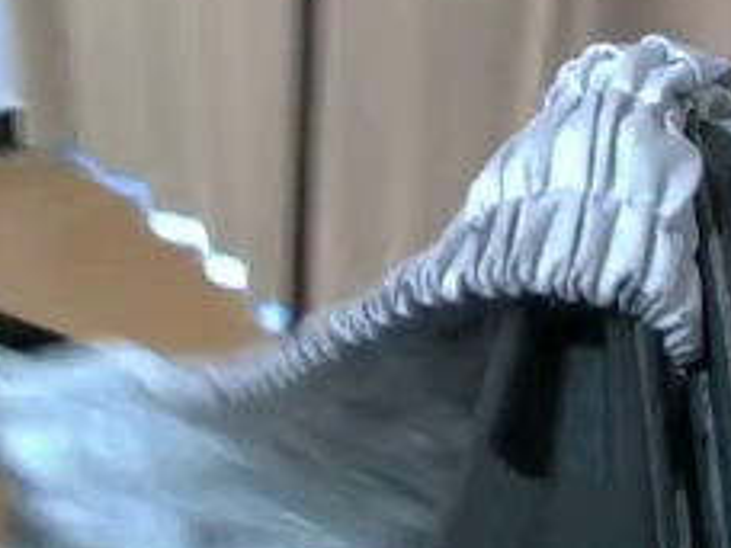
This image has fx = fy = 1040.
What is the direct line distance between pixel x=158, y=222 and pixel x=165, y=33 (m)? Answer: ~0.33 m
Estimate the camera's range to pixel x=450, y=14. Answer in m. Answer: ~1.01 m
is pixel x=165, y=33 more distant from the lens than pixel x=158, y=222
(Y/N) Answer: N
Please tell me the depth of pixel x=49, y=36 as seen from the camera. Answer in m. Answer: ~1.61 m
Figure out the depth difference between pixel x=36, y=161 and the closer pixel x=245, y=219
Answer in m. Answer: ~0.56 m
